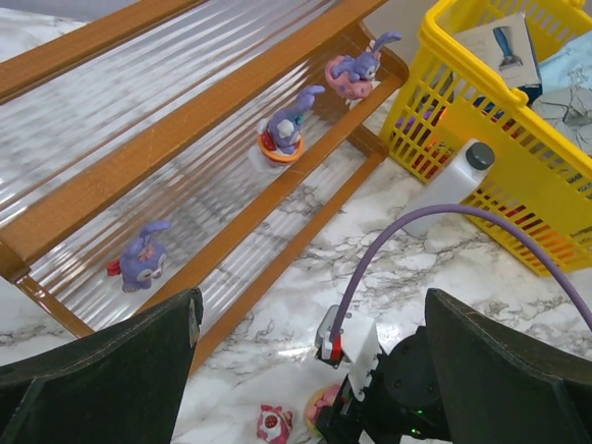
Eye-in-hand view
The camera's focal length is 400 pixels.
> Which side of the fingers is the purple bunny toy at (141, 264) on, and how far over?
Left 132 mm.
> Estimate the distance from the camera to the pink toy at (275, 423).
436 mm.
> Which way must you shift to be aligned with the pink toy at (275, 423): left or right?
Left.
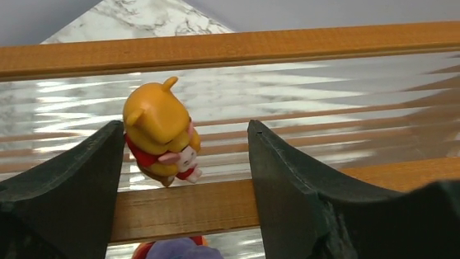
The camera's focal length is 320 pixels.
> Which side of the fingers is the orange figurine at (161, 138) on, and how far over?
Left 7 mm.
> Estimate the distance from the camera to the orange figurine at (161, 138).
112 mm.
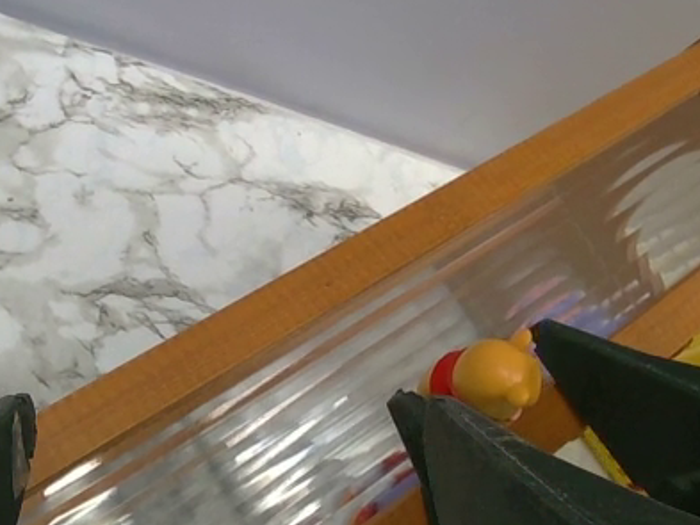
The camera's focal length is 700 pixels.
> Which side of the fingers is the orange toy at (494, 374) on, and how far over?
Right 77 mm.
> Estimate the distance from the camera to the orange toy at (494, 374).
206 mm.
